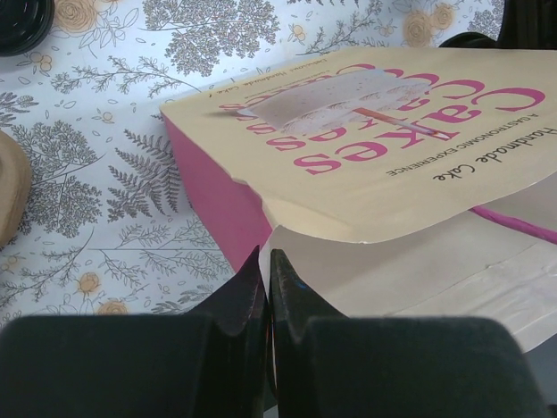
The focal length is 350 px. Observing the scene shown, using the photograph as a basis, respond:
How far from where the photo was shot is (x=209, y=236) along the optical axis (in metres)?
0.371

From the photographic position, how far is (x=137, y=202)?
1.121 feet

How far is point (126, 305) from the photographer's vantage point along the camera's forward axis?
35.1 cm

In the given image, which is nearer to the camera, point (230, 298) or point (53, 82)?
point (230, 298)

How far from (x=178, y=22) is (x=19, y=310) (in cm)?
31.0

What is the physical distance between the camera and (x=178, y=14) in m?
0.331

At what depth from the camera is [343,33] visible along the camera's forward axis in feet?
1.269

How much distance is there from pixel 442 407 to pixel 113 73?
0.363 m

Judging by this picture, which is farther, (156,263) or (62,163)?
(156,263)

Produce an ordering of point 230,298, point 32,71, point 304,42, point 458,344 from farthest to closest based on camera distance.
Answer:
point 304,42 → point 32,71 → point 230,298 → point 458,344

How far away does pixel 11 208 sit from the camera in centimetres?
25.2

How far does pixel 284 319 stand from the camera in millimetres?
73

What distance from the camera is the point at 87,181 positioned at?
0.324m

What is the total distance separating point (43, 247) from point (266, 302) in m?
0.314

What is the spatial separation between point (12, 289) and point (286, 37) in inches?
14.31

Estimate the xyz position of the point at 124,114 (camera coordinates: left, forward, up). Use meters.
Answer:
(0.145, 0.327, 0.089)

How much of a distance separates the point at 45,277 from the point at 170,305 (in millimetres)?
119

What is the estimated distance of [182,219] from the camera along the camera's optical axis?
1.175 ft

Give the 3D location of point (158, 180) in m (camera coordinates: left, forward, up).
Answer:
(0.119, 0.345, 0.028)

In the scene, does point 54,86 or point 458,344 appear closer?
point 458,344

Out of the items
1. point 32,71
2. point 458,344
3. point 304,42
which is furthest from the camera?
point 304,42

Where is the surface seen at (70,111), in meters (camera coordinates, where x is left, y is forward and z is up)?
(0.189, 0.312, 0.089)
